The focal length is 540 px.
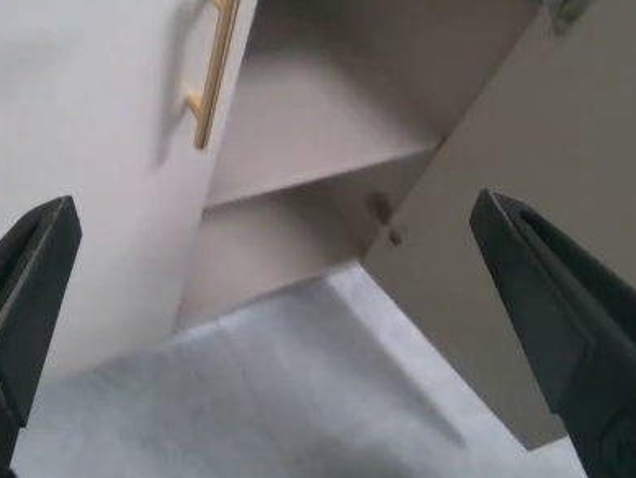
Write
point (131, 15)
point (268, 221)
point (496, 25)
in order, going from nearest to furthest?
1. point (131, 15)
2. point (496, 25)
3. point (268, 221)

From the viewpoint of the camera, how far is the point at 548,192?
0.728 metres

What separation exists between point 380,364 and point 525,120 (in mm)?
509

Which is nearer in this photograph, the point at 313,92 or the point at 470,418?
the point at 313,92

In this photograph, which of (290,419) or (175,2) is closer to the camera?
(175,2)

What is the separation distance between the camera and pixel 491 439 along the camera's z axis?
104.5cm

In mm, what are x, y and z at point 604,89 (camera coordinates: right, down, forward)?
(313, -166, 638)

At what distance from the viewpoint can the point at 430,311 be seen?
952mm

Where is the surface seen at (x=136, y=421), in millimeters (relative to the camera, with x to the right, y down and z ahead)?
(-277, 279, 786)

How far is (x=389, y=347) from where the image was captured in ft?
3.431

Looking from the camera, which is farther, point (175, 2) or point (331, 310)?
point (331, 310)

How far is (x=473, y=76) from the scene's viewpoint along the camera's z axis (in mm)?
748

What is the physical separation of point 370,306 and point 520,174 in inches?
16.85

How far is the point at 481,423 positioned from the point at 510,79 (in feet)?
2.130

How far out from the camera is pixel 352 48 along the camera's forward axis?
2.729ft

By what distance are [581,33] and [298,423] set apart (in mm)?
676

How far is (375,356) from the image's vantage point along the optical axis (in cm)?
102.4

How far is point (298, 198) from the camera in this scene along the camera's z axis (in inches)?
39.79

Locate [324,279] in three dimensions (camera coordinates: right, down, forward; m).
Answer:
(0.009, 0.078, 1.055)

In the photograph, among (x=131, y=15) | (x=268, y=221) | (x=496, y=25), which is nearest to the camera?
(x=131, y=15)

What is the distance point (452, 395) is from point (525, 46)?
2.112ft

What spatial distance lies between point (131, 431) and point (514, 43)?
0.748m

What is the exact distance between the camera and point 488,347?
0.896m
